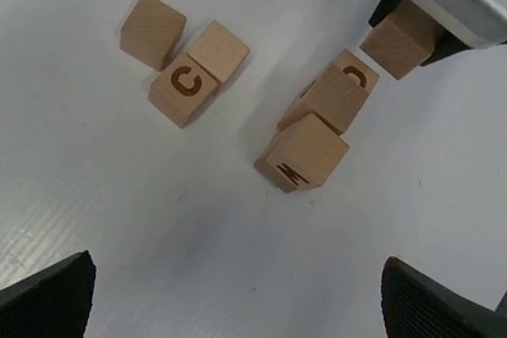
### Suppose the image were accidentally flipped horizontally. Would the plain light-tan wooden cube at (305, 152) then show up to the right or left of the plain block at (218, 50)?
Left

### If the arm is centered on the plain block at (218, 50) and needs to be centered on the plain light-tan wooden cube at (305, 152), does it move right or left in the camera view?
Right

